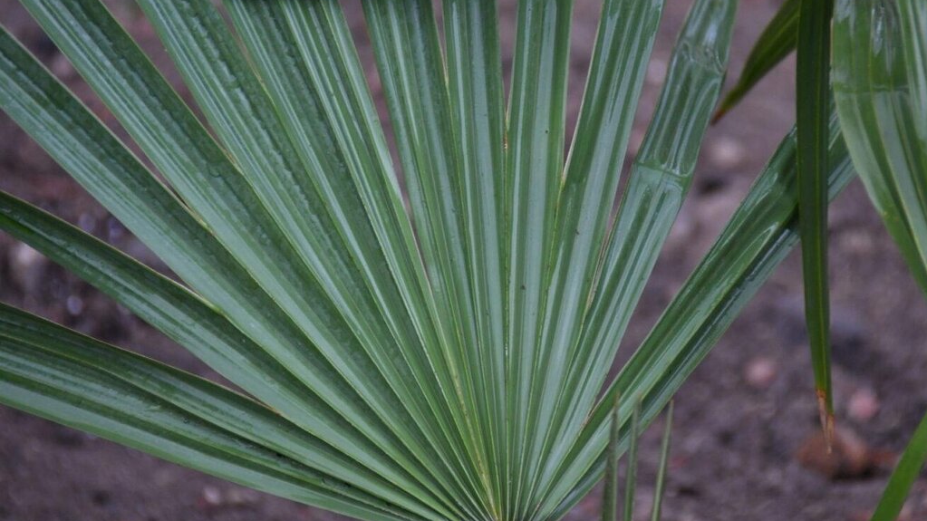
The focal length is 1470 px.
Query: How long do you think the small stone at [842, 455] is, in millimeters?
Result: About 48 millimeters, I think.
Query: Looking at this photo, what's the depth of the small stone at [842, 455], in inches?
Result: About 28.9 inches from the camera.
